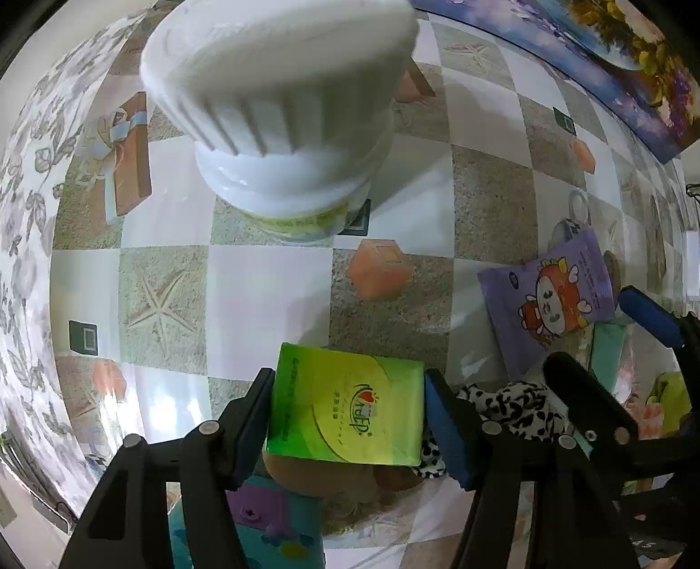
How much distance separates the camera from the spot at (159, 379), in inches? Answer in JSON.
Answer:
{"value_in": 4.7}
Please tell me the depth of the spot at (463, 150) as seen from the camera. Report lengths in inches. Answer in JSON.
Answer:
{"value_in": 5.4}
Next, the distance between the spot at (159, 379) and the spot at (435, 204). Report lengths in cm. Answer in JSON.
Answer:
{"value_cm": 17.6}
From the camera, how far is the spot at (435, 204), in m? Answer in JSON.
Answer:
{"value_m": 0.135}
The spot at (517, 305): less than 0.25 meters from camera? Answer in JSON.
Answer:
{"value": true}
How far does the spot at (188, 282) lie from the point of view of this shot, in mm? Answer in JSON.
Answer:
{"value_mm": 123}
